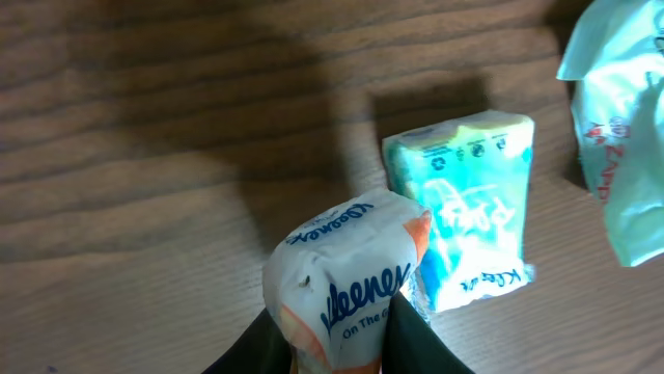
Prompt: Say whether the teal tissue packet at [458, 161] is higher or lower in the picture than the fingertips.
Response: higher

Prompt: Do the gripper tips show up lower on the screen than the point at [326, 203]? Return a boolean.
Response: true

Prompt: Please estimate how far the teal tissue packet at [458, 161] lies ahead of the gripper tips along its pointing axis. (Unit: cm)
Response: 3.9 cm

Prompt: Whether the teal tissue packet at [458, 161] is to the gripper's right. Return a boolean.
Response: true

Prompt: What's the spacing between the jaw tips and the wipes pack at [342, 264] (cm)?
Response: 2.9 cm

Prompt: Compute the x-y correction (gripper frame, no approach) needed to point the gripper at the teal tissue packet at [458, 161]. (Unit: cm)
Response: 4.4 cm right, 2.9 cm up

